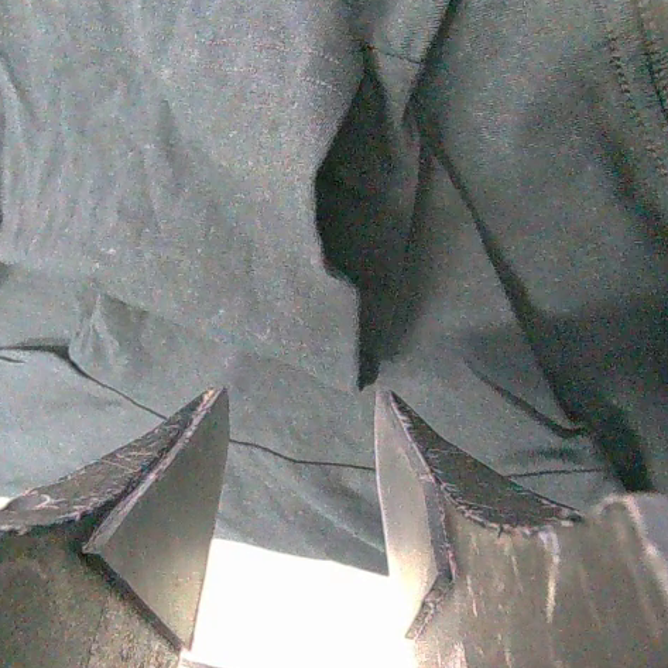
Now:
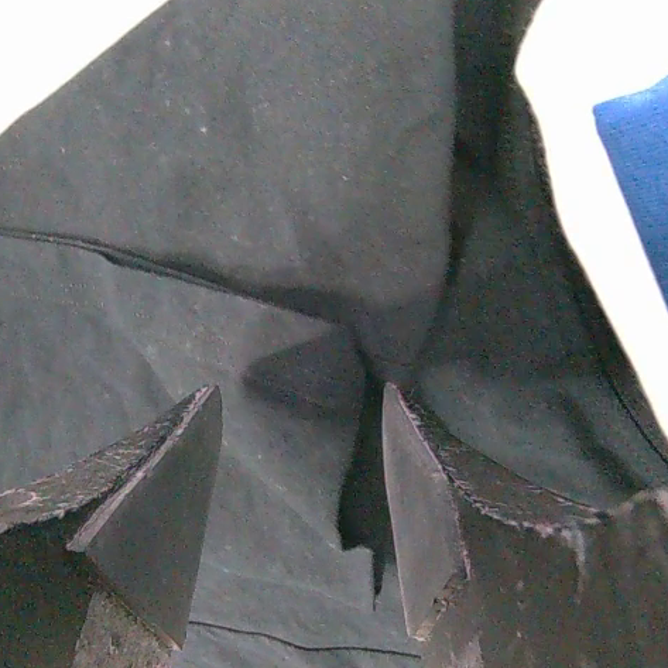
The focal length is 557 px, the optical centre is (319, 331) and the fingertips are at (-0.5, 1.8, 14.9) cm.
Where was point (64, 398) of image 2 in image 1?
[91, 159]
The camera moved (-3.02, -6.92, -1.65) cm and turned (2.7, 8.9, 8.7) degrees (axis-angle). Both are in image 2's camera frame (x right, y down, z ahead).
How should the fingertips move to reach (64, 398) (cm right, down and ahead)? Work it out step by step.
In image 1: (91, 159)
Lens distortion: small
With the camera's turn undone = (91, 159) rotated by (-2.7, -8.9, -8.7) degrees = (-38, 220)
Shift in y = 220 − 398 = -178 px
Pixels from centre = 220 − 331 = -111 px
Depth = (focal length × move down − pixels from centre × move ahead) ÷ shift = (557 × (-6.92) − (-111) × (-1.65)) ÷ (-178) = (-3854.44 − 183.15) ÷ (-178) = -4037.59 ÷ (-178) = 22.7 cm
Right of the camera = (x − centre x) × depth ÷ focal length = (64 − 319) × 22.7 ÷ 557 = -10.4 cm
Down from the camera = (y − centre y) × depth ÷ focal length = (398 − 331) × 22.7 ÷ 557 = 2.7 cm
Offset = (right, down, depth) − fingertips = (-10.4, 2.7, 22.7) − (-0.5, 1.8, 14.9) = (-9.9, 0.9, 7.8) cm
Between the fingers? no
